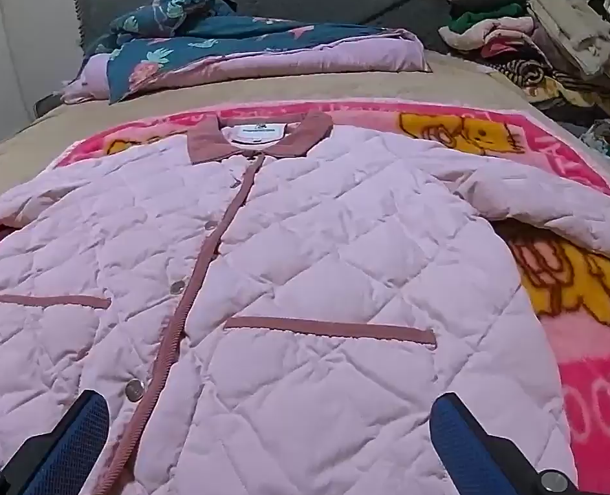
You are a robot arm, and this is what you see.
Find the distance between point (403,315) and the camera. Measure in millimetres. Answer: Around 252 millimetres.
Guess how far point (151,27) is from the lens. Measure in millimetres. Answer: Around 1391 millimetres.
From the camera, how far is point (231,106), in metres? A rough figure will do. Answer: Close to 0.87 metres.
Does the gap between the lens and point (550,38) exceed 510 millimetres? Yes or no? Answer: yes
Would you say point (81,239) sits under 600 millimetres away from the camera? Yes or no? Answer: yes
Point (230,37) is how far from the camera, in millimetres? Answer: It's roughly 1415 millimetres from the lens.
